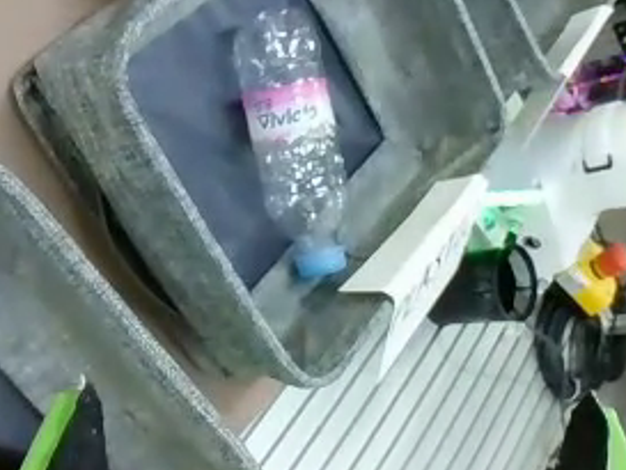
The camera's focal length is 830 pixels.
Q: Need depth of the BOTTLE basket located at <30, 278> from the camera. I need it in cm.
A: 37.0 centimetres.
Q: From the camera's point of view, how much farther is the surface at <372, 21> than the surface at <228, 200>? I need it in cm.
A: 8.6 centimetres.
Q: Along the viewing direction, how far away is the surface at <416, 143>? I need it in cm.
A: 63.3 centimetres.
